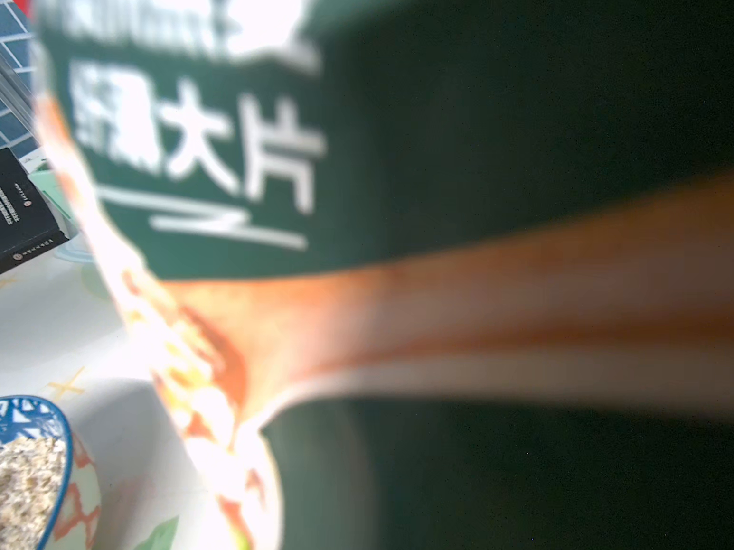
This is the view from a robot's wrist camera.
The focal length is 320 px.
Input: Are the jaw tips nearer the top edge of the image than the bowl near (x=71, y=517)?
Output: Yes.
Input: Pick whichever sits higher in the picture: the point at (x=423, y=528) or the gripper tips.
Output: The gripper tips are higher in the picture.
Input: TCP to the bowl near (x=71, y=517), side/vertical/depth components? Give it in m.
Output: Estimate: 0.12 meters left, 0.04 meters down and 0.01 meters forward.
